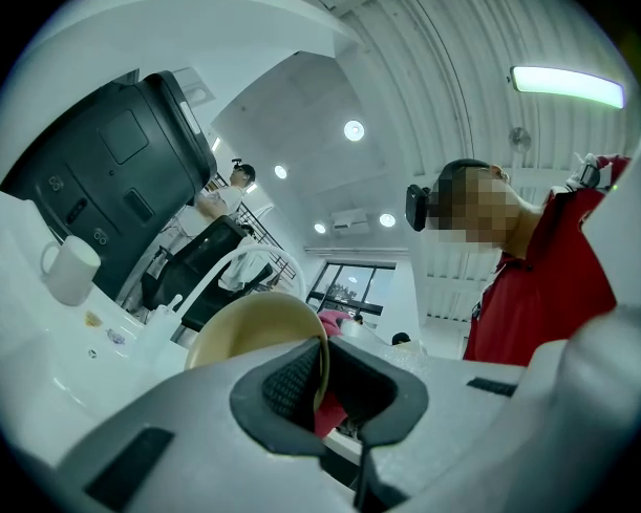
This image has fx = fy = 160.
Input: Depth to point (330, 145), please.
Output: ~3.32 m
Input: Depth to the tan bowl at (250, 333), please.
Output: ~0.13 m
Input: Depth to point (358, 228), please.
Output: ~4.67 m
